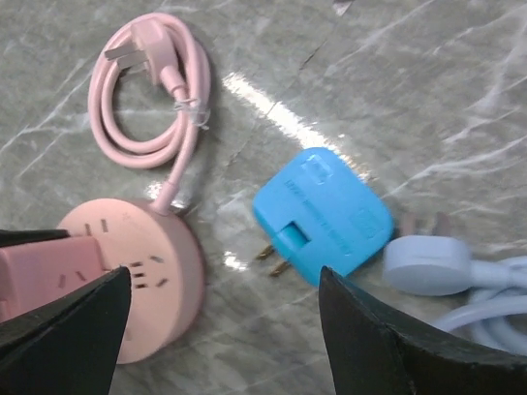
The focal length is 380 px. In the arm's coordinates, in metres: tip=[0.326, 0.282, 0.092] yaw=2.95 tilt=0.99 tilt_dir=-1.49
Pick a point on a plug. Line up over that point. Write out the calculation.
Plug: at (324, 218)
Spot straight below the gripper: (278, 269)
Error right in the picture ≈ 0.028 m
Error up in the picture ≈ 0.028 m
Picture right, in the arm's axes = (cos(yaw), sin(yaw)) = (cos(2.95), sin(2.95)) = (-0.982, 0.190)
Picture up, in the arm's axes = (-sin(yaw), cos(yaw)) = (-0.190, -0.982)
Move = error right · picture right + error up · picture up = 0.028 · (-0.982, 0.190) + 0.028 · (-0.190, -0.982) = (-0.033, -0.022) m
Target = tip + move = (0.326, 0.282) + (-0.033, -0.022) = (0.293, 0.260) m
Distance to move = √((-0.033)² + (-0.022)²) = 0.040 m
Lined up already (within 0.02 m)? 0.040 ≥ 0.02, so no
